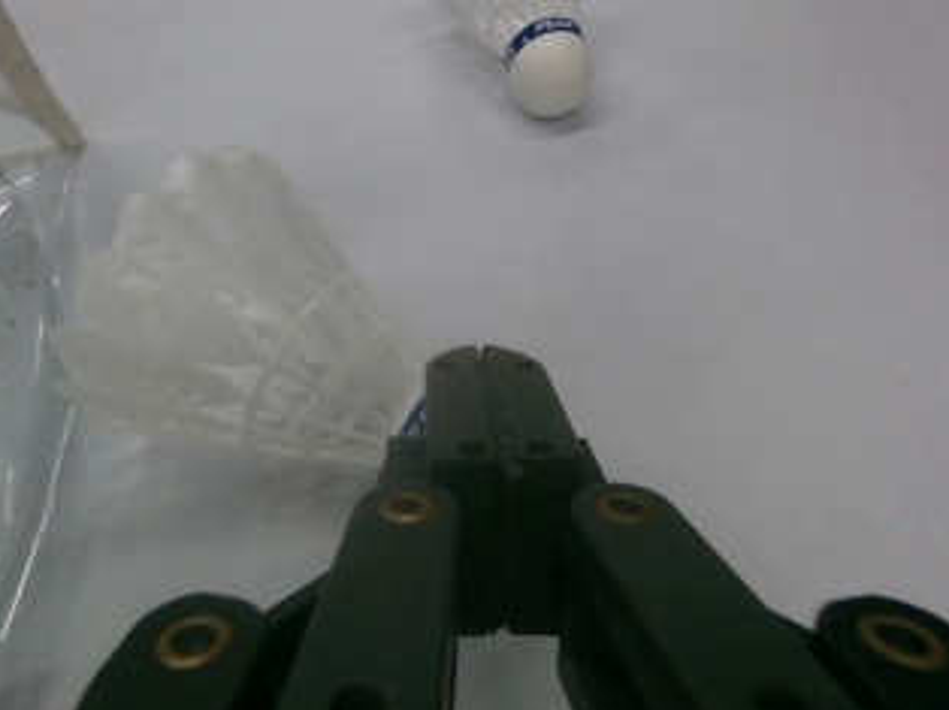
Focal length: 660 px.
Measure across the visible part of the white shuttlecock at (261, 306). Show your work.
Actual size: about 4.2 cm
Edges: (197, 437), (310, 210)
Apparent size = sqrt((310 - 197)^2 + (437 - 210)^2) = 254 px
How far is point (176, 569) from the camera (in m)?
0.128
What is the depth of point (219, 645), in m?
0.056
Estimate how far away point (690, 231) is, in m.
0.176
